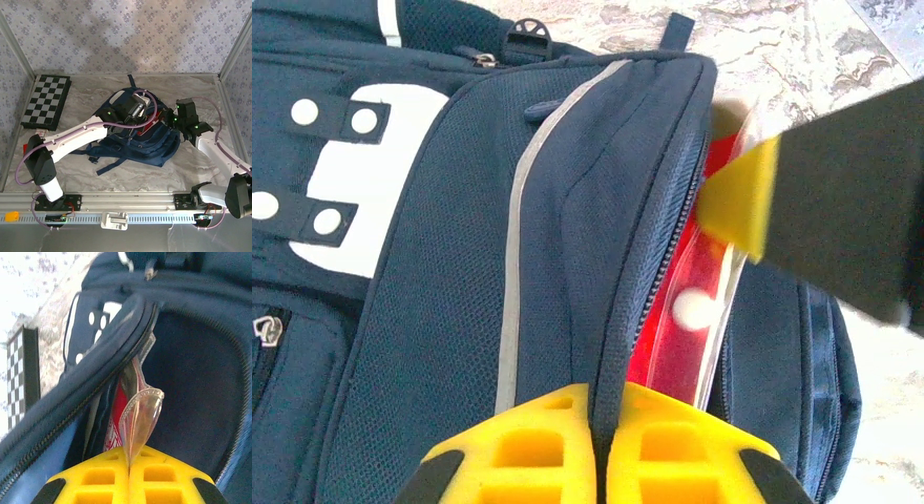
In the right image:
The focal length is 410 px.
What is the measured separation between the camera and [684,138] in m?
0.092

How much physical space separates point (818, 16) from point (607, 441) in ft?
1.671

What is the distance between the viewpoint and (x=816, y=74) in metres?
0.399

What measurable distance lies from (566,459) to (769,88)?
41.2 centimetres

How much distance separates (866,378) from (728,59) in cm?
30.2

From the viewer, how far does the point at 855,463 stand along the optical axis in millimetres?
298

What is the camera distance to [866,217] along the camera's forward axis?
71 millimetres

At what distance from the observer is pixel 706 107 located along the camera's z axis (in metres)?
0.098

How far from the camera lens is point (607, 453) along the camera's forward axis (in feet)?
0.213

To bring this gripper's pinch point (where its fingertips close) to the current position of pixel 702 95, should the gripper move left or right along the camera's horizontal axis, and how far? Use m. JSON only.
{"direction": "right", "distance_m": 0.027}

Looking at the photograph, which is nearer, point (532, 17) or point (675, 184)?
point (675, 184)

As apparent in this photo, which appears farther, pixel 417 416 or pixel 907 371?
pixel 907 371

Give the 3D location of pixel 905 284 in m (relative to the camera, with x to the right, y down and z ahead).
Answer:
(0.051, 0.005, 0.065)

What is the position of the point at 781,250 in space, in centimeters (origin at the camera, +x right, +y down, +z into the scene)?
(4.4, 0.0, 9.1)

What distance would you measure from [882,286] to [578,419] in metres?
0.056

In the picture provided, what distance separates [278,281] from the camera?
7.61 inches

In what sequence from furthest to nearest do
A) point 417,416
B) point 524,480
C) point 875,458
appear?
point 875,458
point 417,416
point 524,480

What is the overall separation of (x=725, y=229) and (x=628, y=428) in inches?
2.35

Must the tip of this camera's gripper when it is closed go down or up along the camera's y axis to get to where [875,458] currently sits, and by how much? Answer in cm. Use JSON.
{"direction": "down", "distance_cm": 11.8}

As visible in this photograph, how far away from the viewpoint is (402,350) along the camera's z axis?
0.524 ft

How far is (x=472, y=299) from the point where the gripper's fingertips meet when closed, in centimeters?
8.0

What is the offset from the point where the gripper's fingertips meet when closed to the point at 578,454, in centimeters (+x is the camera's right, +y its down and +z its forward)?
(-0.3, -0.4, -3.1)

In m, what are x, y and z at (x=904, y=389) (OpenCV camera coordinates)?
(0.251, 0.109, 0.321)

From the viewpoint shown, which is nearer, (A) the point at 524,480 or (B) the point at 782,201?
(A) the point at 524,480

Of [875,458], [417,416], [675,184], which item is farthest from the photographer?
[875,458]

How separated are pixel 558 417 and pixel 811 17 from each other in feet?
1.648

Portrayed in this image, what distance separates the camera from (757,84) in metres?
0.384
